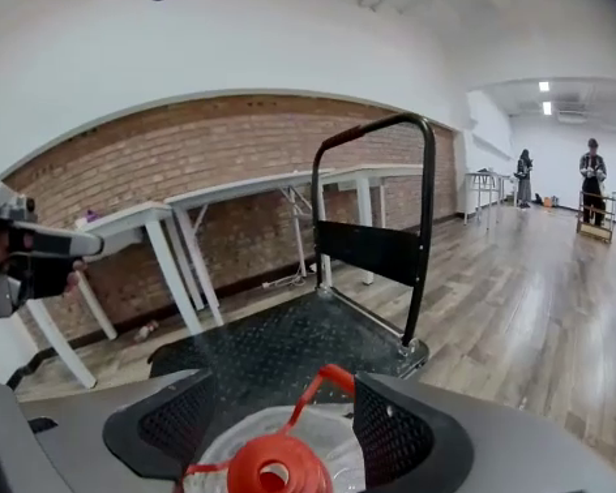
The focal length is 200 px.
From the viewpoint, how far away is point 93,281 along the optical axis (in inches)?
33.71

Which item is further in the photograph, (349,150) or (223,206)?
(349,150)

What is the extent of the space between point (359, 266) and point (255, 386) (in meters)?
0.50

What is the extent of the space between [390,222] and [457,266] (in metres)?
0.92

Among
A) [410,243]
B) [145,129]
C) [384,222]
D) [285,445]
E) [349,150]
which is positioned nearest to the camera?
[285,445]

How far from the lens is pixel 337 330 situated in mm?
671

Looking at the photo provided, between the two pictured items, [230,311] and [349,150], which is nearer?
[230,311]

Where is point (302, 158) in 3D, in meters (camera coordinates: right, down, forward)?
(-0.034, -0.700, 1.537)

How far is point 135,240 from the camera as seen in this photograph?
0.87 metres

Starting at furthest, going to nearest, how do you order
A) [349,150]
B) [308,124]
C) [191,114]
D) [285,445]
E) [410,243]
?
1. [349,150]
2. [308,124]
3. [191,114]
4. [410,243]
5. [285,445]

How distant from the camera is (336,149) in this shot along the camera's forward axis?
5.529 feet

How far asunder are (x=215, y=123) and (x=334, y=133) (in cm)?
97.4

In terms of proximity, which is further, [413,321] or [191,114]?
[191,114]

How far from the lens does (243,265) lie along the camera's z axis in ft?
4.70

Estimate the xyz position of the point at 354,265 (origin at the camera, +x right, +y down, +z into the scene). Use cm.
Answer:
(16.0, 6.3, 67.6)

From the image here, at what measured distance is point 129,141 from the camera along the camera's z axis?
903 mm

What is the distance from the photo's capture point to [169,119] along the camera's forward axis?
100.9 cm

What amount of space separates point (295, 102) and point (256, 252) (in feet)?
4.06

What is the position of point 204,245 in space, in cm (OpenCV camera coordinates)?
(-71.8, -2.0, 125.8)

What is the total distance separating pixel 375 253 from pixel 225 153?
1.20m

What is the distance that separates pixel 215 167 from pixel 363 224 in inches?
40.56

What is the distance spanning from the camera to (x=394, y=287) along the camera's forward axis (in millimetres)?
1244

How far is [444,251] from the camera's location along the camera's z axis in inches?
68.95
